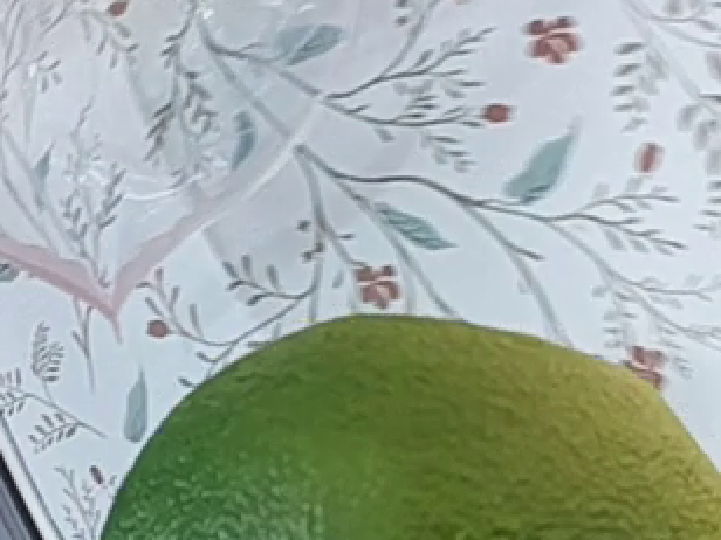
- deeper of pixel x=401, y=368 and pixel x=141, y=260: pixel x=141, y=260
- estimated depth of pixel x=127, y=31 (cm): 31
- pixel x=403, y=61 distance from viewpoint (cm): 26
- spatial distance pixel x=127, y=31 to pixel x=190, y=15 (cm): 3
